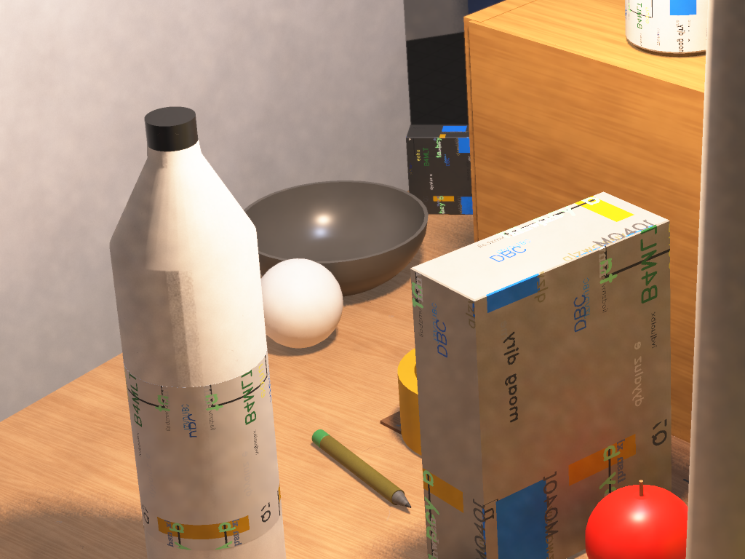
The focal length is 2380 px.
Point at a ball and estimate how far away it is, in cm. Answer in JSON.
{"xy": [300, 303], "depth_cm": 174.1}
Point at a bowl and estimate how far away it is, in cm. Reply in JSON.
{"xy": [341, 230], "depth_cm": 192.6}
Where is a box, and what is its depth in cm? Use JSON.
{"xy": [543, 378], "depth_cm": 143.2}
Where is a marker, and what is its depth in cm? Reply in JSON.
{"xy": [360, 468], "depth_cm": 160.0}
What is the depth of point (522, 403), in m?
1.43
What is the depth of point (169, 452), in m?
1.44
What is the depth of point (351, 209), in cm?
192.9
